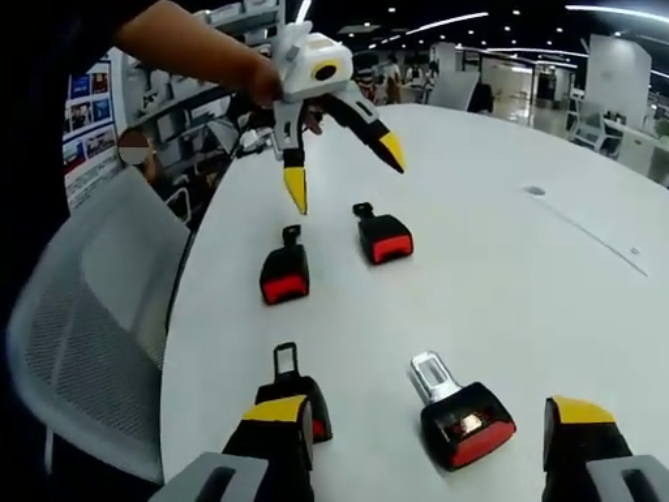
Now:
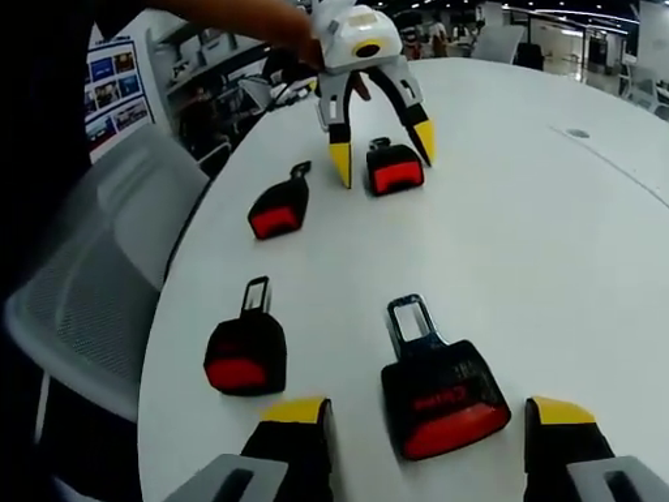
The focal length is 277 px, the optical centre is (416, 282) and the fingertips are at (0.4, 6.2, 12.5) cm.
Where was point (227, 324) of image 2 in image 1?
[271, 388]
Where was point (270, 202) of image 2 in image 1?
[277, 269]
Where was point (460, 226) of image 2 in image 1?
[452, 291]
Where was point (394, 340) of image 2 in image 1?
[420, 389]
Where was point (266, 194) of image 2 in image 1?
[269, 260]
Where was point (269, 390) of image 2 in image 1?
[320, 439]
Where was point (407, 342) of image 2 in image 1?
[432, 389]
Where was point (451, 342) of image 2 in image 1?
[466, 385]
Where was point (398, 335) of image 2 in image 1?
[423, 385]
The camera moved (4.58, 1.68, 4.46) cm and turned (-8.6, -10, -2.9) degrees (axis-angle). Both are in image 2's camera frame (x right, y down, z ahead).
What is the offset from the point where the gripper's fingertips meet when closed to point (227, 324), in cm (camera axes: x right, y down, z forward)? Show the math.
Match in image 1: (271, 388)
Lens distortion: too large to triangulate
Depth by eye ≈ 14.5 cm
Right of the camera ≈ -12.1 cm
Down from the camera ≈ 2.7 cm
From the fingertips = (right, down, depth) - fingertips = (-12.1, 2.7, 14.5) - (0.4, 6.2, 12.5) = (-12.5, -3.5, 2.0) cm
Would closing now pinch that exact spot? no
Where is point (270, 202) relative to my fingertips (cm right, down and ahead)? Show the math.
Match in image 1: (277, 269)
Lens distortion: too large to triangulate
Depth by eye ≈ 22.4 cm
Right of the camera ≈ -13.6 cm
Down from the camera ≈ -7.4 cm
From the fingertips = (right, down, depth) - fingertips = (-13.6, -7.4, 22.4) - (0.4, 6.2, 12.5) = (-14.0, -13.6, 9.9) cm
Would closing now pinch that exact spot? no
